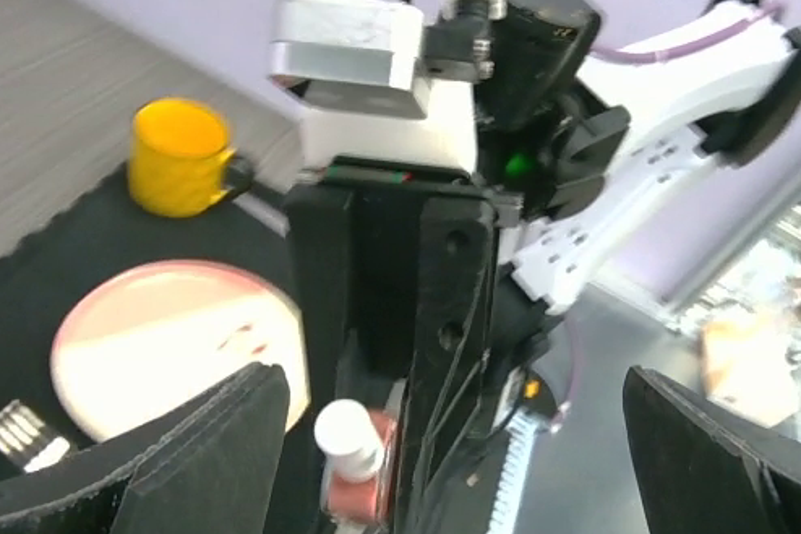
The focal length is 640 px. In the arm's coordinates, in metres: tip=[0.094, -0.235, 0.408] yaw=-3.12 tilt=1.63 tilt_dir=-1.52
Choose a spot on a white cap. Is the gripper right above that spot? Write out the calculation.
White cap: pixel (349, 442)
Going straight down, the gripper lands at: (358, 512)
Gap right in the picture ≈ -0.013 m
Gap up in the picture ≈ 0.006 m
Picture right, in the arm's axes = (cos(yaw), sin(yaw)) = (cos(-3.12), sin(-3.12)) = (-1.000, -0.022)
Picture up, in the arm's axes = (-sin(yaw), cos(yaw)) = (0.022, -1.000)
Move = gap right × picture right + gap up × picture up = -0.013 × (-1.000, -0.022) + 0.006 × (0.022, -1.000) = (0.013, -0.006) m
New position = tip + move = (0.094, -0.235) + (0.013, -0.006) = (0.107, -0.241) m
Distance to move = √(0.013² + (-0.006)²) = 0.014 m
Lined up (within 0.02 m)? 0.014 < 0.02, so yes
